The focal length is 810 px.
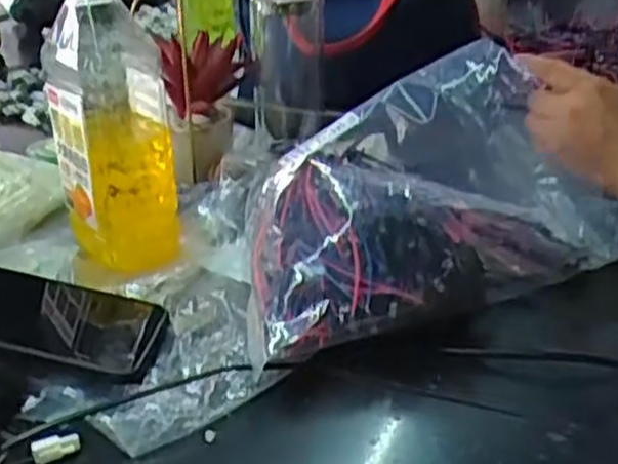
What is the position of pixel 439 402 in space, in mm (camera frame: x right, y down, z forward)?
(76, 100, 477)

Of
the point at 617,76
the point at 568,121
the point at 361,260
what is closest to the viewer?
the point at 361,260

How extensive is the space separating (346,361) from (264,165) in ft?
0.871

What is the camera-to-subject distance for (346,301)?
1.668 ft

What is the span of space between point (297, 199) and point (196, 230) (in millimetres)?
132

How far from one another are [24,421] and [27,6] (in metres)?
1.157

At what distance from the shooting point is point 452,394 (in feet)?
1.589

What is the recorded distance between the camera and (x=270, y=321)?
0.488 meters

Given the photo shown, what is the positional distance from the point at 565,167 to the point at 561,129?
1.24 inches

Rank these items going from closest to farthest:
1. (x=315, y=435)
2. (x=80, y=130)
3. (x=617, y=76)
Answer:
(x=315, y=435)
(x=80, y=130)
(x=617, y=76)

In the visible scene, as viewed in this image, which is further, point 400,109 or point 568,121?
point 568,121

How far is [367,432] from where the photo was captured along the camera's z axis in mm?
456

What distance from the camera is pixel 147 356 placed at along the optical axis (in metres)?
0.512

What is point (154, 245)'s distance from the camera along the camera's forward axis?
0.633 m

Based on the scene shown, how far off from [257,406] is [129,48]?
29.6cm

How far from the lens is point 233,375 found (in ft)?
1.608

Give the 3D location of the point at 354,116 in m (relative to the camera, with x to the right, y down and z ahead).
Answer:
(0.031, -0.080, 0.562)

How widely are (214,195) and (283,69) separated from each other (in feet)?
0.576

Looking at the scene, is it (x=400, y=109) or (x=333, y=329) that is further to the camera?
(x=400, y=109)

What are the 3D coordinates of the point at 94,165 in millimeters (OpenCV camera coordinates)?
(-158, -49, 588)

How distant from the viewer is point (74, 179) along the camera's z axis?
611mm

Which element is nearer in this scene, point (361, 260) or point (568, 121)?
point (361, 260)

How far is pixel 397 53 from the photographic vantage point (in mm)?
711
